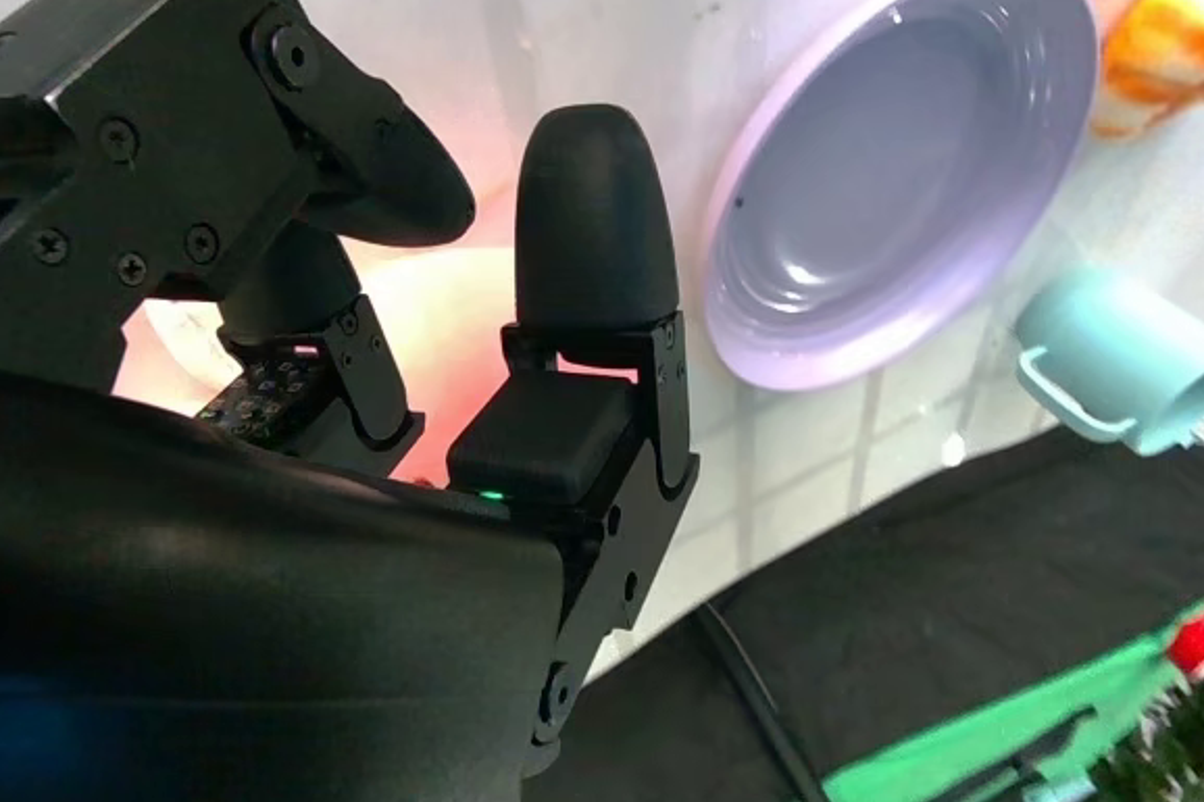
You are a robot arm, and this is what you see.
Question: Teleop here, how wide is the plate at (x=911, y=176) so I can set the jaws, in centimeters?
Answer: 18.6 centimeters

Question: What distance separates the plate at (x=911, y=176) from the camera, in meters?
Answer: 0.363 meters

